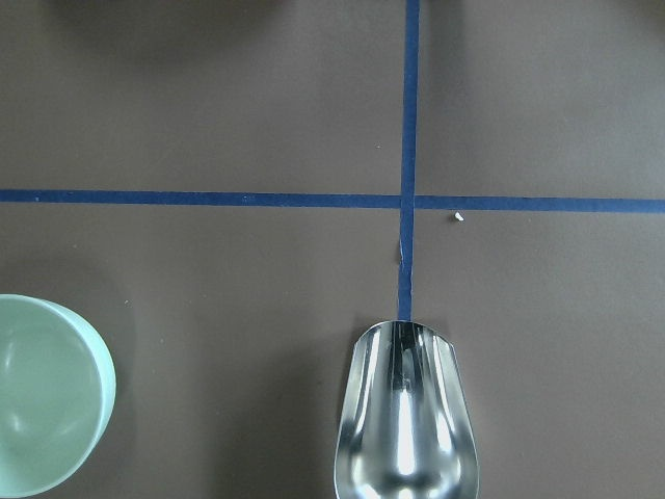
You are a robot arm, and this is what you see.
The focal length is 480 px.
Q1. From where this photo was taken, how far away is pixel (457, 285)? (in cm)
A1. around 36.0 cm

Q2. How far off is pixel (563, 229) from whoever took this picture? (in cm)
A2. around 35.6 cm

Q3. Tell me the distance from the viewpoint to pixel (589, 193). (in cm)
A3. around 35.5 cm

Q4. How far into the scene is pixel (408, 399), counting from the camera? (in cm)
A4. around 33.8 cm

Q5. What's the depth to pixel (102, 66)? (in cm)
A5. around 37.4 cm

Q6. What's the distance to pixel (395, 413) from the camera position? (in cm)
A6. around 33.7 cm

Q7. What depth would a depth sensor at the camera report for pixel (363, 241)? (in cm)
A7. around 36.3 cm

